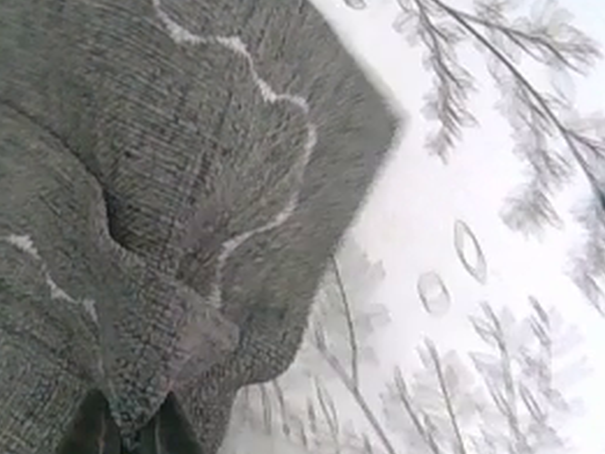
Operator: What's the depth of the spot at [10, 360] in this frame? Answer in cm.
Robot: ~17.2 cm
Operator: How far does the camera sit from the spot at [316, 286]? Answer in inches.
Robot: ~7.2 in
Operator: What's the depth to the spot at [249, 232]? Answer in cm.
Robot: ~16.6 cm
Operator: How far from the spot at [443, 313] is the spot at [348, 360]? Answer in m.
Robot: ~0.022 m
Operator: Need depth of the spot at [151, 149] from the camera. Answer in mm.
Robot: ~160 mm
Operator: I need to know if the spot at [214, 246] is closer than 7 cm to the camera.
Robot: no
